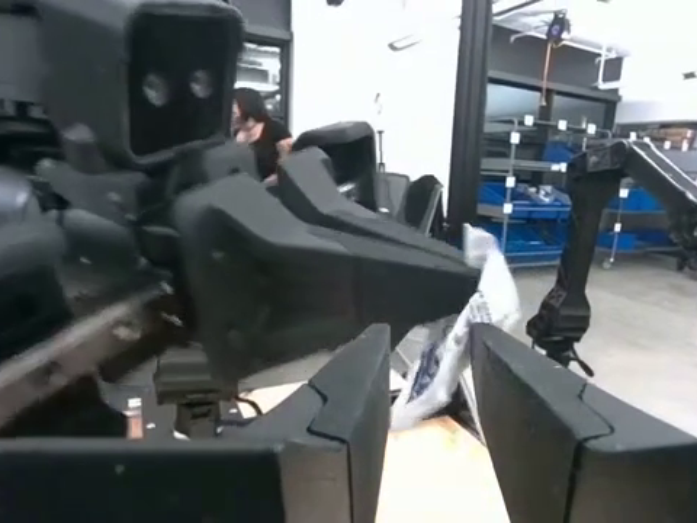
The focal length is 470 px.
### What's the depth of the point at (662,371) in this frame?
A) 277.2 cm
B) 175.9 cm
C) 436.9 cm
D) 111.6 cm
A) 277.2 cm

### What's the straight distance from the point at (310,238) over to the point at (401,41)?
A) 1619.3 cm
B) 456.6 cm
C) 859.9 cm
B) 456.6 cm

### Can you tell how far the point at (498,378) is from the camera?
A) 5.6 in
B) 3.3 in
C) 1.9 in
B) 3.3 in

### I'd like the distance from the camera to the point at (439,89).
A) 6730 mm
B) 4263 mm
B) 4263 mm

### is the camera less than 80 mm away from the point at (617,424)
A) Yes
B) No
A) Yes

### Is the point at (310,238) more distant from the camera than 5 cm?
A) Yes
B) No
A) Yes

